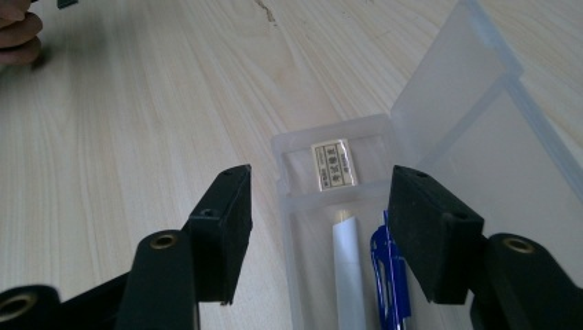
Input: Check whether the distance from the camera to the small labelled block seen at 333,164 is below 12 centimeters.
A. Yes B. No
Output: B
Input: Give me the direct distance from the white pen seen at 348,261 to the blue pen seen at 389,274.
A. 3.1 centimeters B. 2.0 centimeters
Output: B
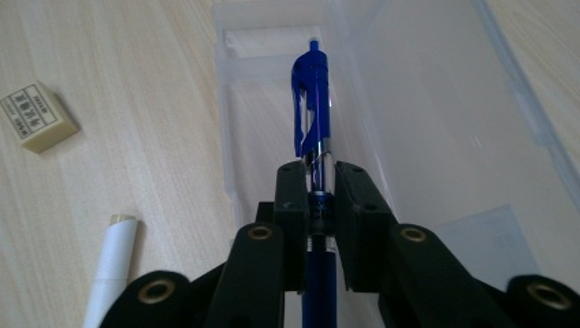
Input: Check whether the distance from the camera to pixel 266,89 is below 35 centimeters.
A. No B. Yes
Output: B
Input: Give me the direct distance from the stick seen at 112,267 to the case seen at 438,123.
A. 18.6 centimeters B. 8.9 centimeters C. 38.8 centimeters
Output: A
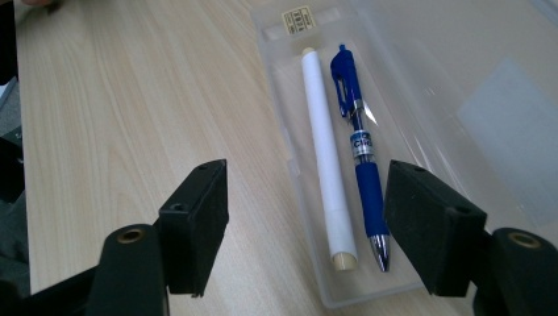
Input: Check whether the distance from the camera to the blue pen seen at 358,146 is below 8 centimeters.
A. Yes B. No
Output: B
Input: Give me the direct distance from the blue pen seen at 358,146 to the white pen seen at 325,158.
A. 0.4 centimeters B. 1.9 centimeters C. 4.1 centimeters D. 0.9 centimeters
Output: B
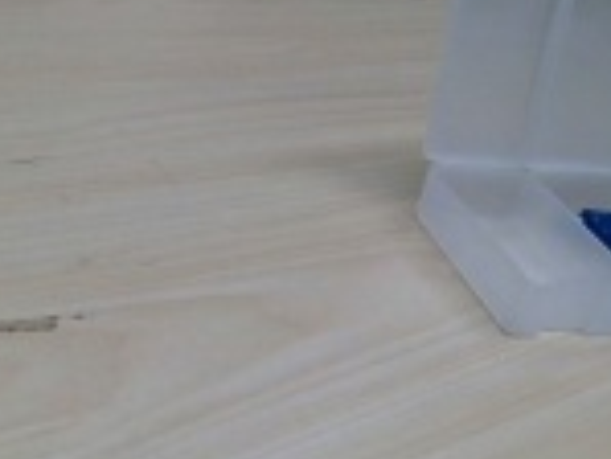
Input: Check whether the distance from the camera to pixel 600,334 is below 10 centimeters.
A. No B. Yes
Output: A
Input: Give me the direct distance from pixel 313,448 to pixel 600,334.
A. 12.1 centimeters B. 8.3 centimeters
Output: A
